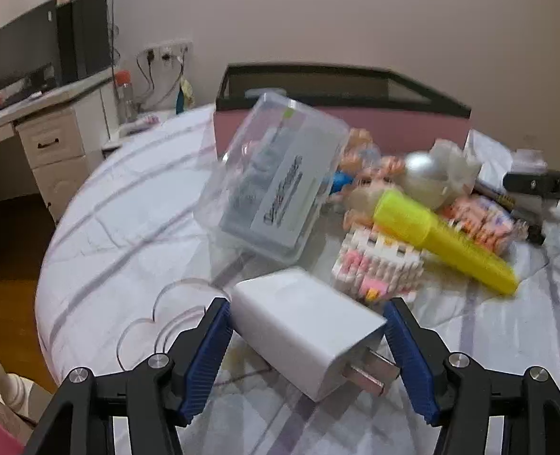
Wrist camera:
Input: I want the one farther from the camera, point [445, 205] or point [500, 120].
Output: Point [500, 120]
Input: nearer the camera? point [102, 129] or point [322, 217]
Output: Point [322, 217]
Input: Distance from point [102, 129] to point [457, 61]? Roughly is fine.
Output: 190 cm
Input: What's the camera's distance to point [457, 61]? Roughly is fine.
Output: 130 cm
